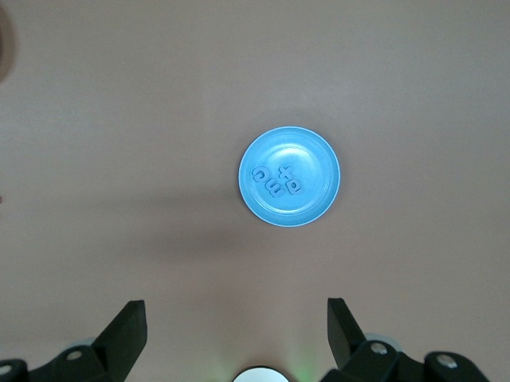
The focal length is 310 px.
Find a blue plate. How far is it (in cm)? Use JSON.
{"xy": [289, 169], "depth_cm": 61.5}
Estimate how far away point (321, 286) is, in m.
0.659
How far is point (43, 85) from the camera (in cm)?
60.7
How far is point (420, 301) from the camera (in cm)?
65.9
